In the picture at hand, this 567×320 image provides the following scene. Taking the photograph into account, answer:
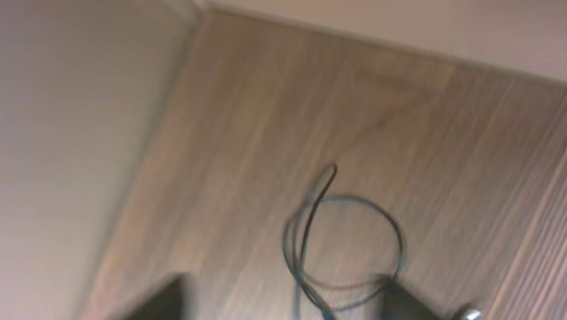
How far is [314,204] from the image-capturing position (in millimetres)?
411

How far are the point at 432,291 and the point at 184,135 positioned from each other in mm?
396

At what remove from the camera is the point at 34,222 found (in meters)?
0.469

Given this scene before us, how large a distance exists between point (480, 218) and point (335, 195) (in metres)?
0.152

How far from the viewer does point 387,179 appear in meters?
0.378

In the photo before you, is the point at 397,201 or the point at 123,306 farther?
the point at 123,306

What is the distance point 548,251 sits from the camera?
0.302 m

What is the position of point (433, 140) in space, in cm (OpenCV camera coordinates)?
(16.2, -2.1, 36.3)

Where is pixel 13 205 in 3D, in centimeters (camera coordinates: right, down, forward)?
(-35.2, 5.9, 43.9)

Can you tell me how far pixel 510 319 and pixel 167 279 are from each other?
1.389 feet

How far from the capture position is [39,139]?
43.5 centimetres

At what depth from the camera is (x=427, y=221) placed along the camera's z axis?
352mm

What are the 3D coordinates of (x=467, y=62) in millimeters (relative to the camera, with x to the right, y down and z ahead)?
(197, -105, 360)

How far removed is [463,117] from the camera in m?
0.354

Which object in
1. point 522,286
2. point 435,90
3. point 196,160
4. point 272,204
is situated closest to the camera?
point 522,286

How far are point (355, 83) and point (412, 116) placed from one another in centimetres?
8.2

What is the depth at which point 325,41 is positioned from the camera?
44.4 centimetres

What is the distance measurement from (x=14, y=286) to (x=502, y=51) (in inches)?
26.59

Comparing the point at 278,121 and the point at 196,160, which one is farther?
the point at 196,160

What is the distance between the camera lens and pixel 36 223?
47.1cm

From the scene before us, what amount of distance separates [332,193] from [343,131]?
0.077m

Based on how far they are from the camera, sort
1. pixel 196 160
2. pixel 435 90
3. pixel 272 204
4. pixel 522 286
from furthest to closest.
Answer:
pixel 196 160, pixel 272 204, pixel 435 90, pixel 522 286

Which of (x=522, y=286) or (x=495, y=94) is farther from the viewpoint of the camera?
(x=495, y=94)
